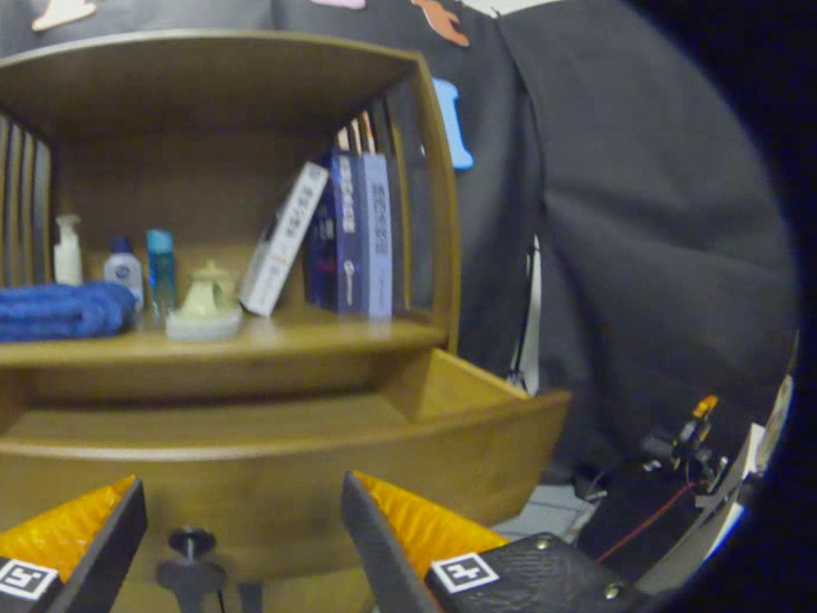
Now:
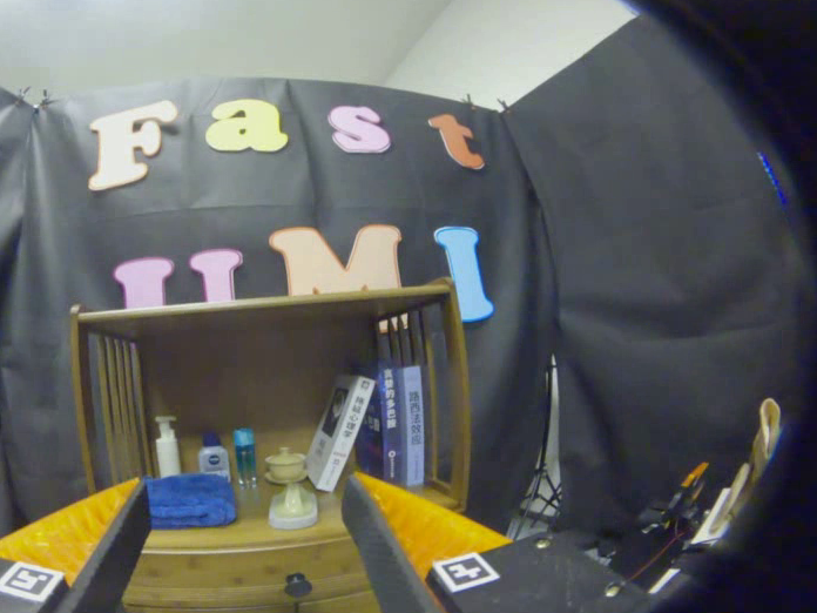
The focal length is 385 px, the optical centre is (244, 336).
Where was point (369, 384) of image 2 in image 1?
[320, 174]
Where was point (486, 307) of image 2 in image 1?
[466, 158]
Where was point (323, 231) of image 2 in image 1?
hidden
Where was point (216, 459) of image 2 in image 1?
[125, 272]
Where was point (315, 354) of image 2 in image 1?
[260, 163]
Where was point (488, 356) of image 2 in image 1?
[468, 205]
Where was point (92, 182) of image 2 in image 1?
[36, 23]
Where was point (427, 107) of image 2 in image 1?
out of view
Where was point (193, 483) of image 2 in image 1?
[79, 290]
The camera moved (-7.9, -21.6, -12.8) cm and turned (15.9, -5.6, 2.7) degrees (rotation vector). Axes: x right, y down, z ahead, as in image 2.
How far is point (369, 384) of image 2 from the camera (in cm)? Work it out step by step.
In image 1: (320, 174)
Lens distortion: too large to triangulate
Estimated depth ≈ 66.5 cm
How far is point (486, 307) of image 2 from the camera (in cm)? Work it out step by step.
In image 1: (466, 158)
Lens distortion: too large to triangulate
Estimated depth ≈ 92.1 cm
